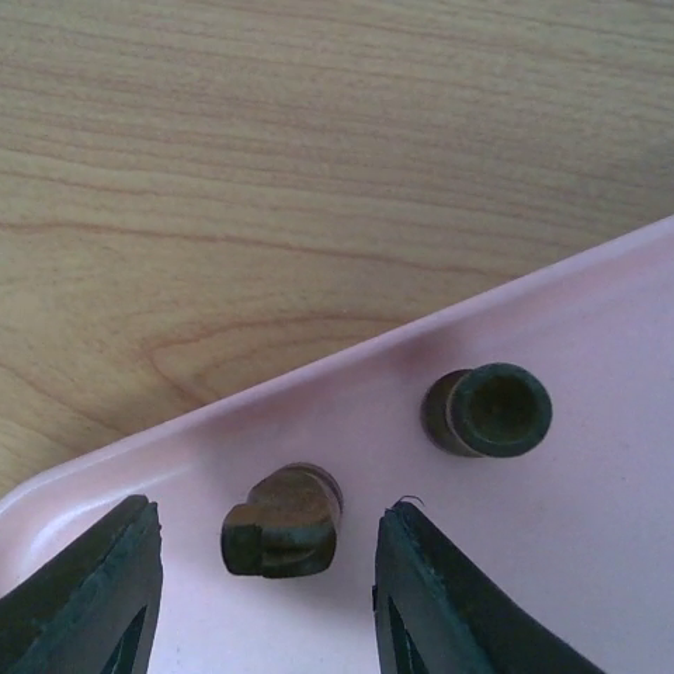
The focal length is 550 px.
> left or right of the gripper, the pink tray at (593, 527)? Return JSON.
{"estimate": "right"}
